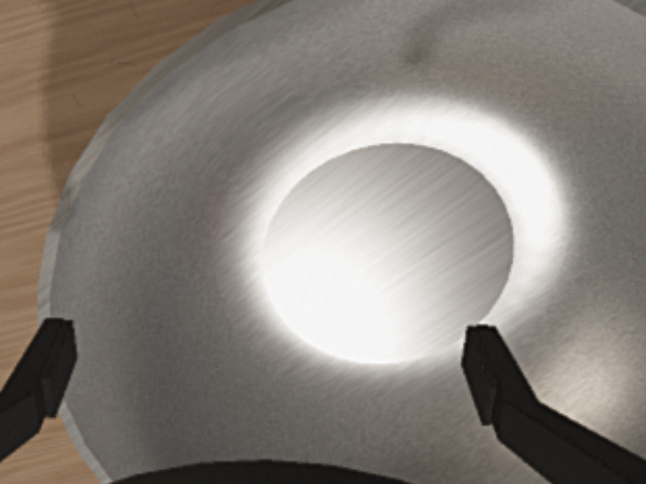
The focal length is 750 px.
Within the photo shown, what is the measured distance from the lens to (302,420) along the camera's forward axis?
245 millimetres

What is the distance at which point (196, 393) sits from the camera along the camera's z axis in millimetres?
228

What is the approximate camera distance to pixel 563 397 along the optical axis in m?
0.240

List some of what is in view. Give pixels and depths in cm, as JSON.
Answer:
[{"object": "bowl", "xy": [418, 214], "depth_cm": 22.1}]

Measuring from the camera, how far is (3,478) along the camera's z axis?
10.30 inches

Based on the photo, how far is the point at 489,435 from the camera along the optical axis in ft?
0.809

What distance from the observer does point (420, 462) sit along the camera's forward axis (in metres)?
0.248

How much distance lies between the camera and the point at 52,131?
0.670 feet

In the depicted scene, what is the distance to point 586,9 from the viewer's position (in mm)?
163
